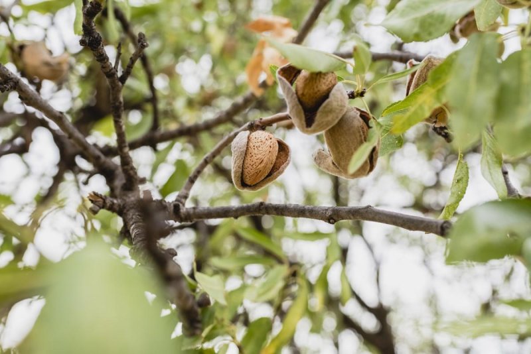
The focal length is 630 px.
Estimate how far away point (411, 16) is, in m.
0.303
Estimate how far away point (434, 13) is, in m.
0.298
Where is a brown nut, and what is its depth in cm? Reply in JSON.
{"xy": [421, 79], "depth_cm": 35.0}
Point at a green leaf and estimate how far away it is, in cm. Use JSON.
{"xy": [473, 87], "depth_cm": 26.7}
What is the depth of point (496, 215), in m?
0.272
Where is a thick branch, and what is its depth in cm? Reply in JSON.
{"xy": [316, 215], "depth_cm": 34.4}
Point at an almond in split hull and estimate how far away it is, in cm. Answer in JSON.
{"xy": [259, 156], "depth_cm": 36.5}
